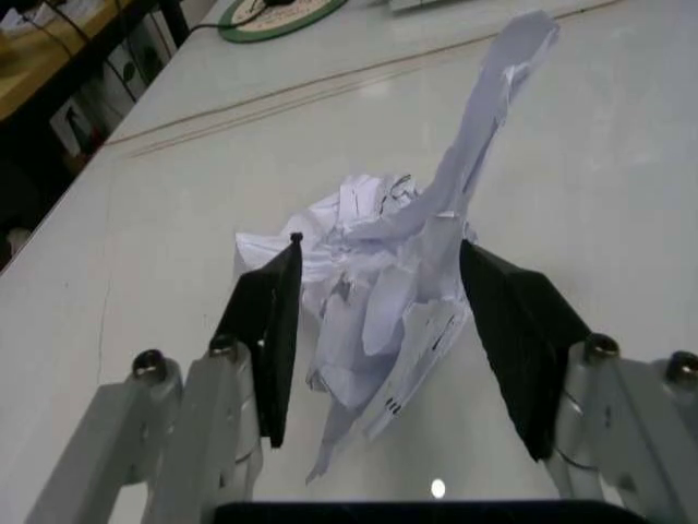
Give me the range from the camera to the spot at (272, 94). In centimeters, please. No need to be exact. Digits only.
34
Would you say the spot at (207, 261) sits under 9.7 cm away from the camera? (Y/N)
N
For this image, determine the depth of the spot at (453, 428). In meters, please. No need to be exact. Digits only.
0.14
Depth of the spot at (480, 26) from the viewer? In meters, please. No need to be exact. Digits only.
0.32
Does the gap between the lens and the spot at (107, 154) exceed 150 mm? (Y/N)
Y
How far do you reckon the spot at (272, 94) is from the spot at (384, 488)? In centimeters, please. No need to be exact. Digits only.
29
